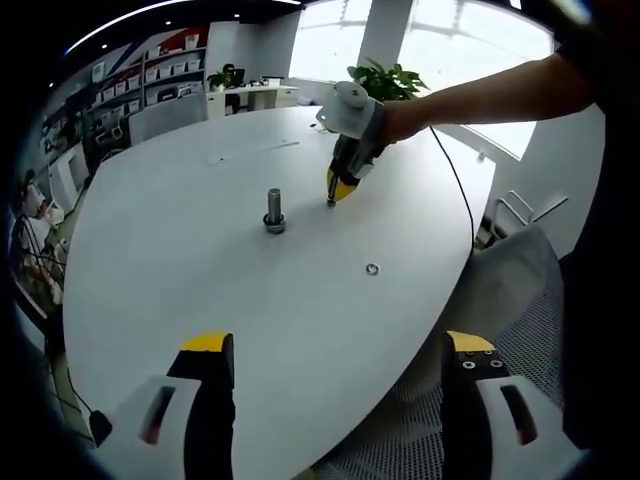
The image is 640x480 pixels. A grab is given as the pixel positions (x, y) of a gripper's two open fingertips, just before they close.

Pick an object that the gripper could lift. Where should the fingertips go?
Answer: [[258, 211], [290, 210]]

